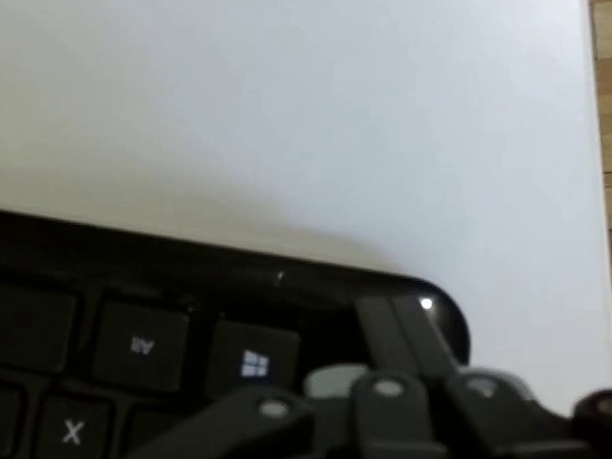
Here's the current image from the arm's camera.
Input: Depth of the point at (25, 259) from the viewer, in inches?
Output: 6.7 inches
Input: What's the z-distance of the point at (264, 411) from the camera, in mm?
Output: 118 millimetres
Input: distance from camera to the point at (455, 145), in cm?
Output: 19.5 centimetres
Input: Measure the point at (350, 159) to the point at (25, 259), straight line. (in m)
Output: 0.077 metres
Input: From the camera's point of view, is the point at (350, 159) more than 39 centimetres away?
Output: no
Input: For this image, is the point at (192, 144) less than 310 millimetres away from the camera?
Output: yes
